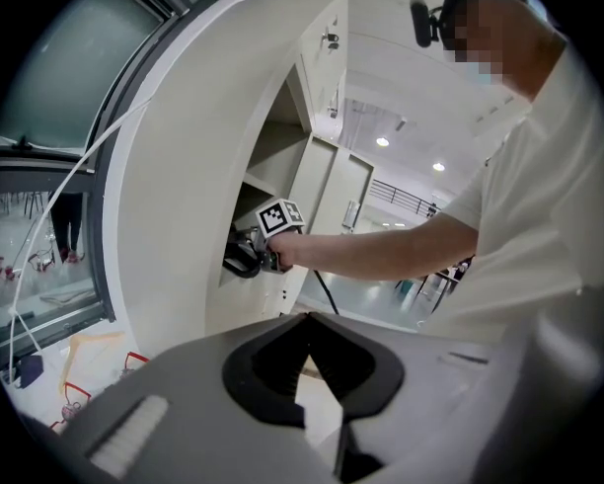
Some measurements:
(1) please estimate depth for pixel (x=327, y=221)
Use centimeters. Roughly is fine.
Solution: 48
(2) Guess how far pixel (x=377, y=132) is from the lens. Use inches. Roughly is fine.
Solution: 176
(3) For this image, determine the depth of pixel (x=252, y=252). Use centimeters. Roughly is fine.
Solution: 34
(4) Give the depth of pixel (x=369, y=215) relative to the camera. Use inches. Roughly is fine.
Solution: 245
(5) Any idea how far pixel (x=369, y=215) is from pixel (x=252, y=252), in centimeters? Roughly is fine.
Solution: 675
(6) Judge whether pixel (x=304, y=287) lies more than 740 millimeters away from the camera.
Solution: Yes
